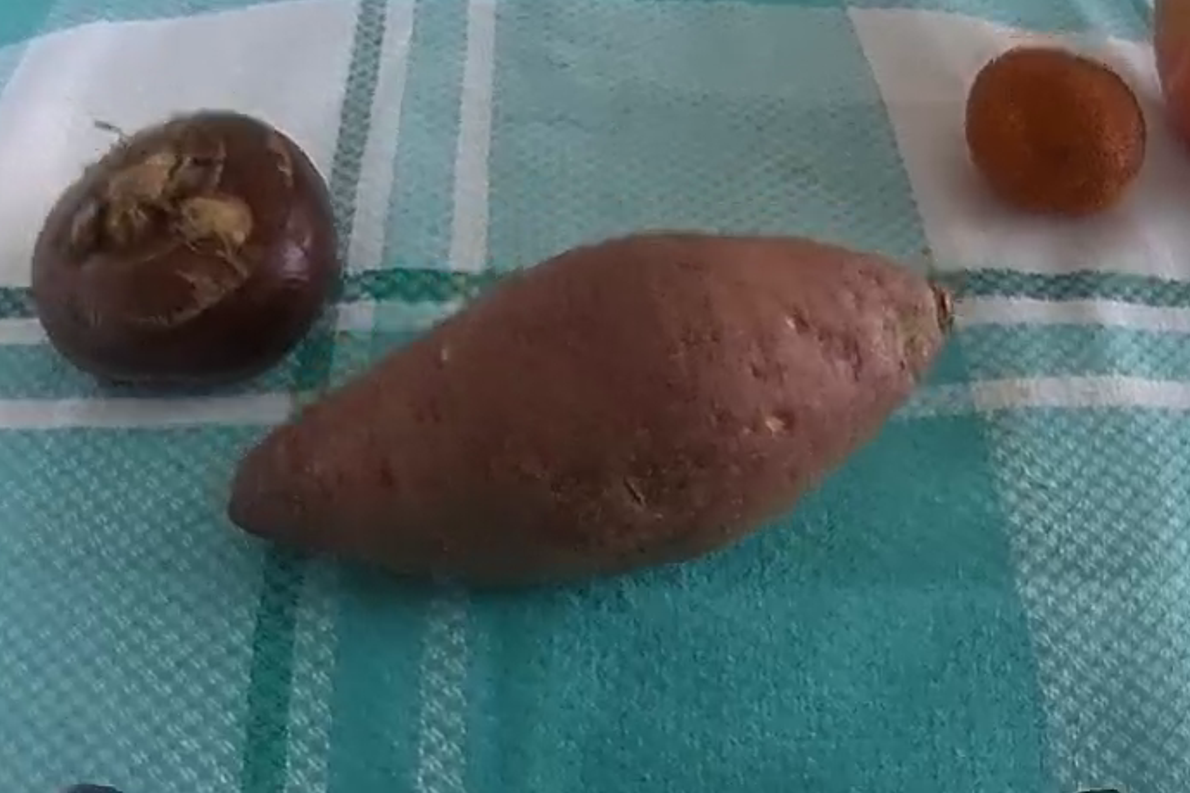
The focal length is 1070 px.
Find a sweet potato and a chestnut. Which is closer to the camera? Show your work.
Sweet potato: pixel (629, 403), depth ≈ 11.3 cm
Chestnut: pixel (189, 254), depth ≈ 13.4 cm
Depths: 11.3 < 13.4
Answer: sweet potato
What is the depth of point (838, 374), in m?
0.117
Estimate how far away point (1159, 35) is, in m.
0.177
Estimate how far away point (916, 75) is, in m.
0.191
